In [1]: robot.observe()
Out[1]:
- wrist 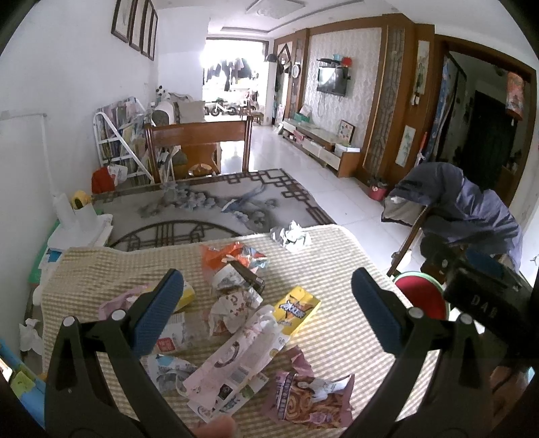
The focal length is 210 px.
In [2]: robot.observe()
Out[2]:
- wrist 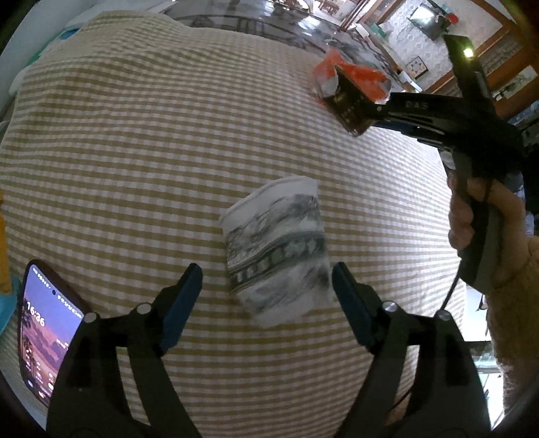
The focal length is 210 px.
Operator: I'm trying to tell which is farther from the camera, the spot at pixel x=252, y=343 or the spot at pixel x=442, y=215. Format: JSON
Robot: {"result": "spot at pixel x=442, y=215"}
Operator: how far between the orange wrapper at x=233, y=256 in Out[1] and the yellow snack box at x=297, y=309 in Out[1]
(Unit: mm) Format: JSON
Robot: {"result_mm": 143}
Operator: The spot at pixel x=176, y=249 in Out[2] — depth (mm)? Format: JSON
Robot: {"result_mm": 133}
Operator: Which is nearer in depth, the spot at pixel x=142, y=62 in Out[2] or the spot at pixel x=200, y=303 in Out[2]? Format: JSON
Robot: {"result": "spot at pixel x=200, y=303 in Out[2]"}
